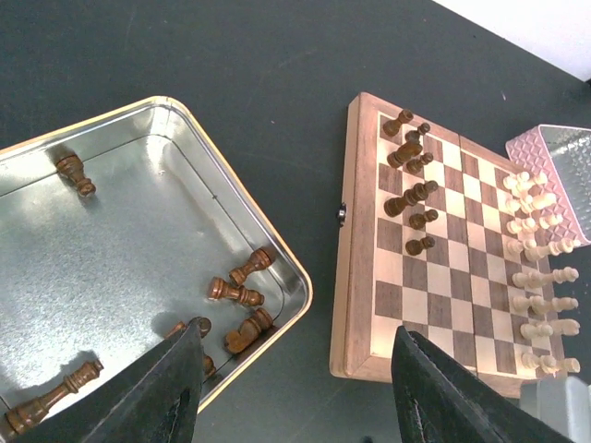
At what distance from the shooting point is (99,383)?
229 millimetres

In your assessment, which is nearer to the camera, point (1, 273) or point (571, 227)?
point (1, 273)

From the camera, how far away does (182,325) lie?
0.247 m

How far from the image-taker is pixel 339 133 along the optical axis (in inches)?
15.37

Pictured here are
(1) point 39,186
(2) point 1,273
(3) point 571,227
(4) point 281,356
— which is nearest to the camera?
(2) point 1,273

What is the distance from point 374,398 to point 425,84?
0.398 metres

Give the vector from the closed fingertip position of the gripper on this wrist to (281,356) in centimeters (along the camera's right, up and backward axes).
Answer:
(-1.3, -7.3, -19.2)

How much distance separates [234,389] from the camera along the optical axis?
0.870 ft

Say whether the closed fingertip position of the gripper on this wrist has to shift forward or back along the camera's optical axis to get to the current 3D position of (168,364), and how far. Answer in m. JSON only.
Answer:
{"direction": "back", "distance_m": 0.025}

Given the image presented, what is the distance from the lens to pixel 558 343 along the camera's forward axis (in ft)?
1.329

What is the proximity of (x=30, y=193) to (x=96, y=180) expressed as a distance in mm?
41

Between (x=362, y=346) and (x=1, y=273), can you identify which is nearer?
(x=1, y=273)

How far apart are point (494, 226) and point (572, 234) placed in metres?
0.129

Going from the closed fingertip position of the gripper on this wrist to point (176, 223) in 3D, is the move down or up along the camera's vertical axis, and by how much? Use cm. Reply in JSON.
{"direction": "up", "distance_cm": 3.3}

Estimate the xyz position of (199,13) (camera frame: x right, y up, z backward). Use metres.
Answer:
(-0.098, 0.211, -0.359)

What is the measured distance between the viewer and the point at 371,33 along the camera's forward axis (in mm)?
473

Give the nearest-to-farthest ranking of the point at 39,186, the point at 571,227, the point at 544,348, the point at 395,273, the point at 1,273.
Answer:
the point at 1,273 → the point at 39,186 → the point at 395,273 → the point at 544,348 → the point at 571,227

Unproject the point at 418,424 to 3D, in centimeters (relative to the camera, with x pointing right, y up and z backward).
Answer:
(2.7, -4.4, -8.0)

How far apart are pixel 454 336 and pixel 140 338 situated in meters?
0.274

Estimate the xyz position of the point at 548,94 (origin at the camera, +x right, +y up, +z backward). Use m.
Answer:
(0.453, 0.234, -0.646)

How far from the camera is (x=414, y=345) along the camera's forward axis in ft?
0.261

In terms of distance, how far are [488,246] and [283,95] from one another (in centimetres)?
27.8

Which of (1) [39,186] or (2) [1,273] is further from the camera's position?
(1) [39,186]

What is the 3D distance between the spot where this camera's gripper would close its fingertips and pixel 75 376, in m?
0.185

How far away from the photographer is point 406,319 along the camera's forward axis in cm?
32.2

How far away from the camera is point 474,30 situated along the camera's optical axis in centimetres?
60.0

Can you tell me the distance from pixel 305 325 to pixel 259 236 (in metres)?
0.089
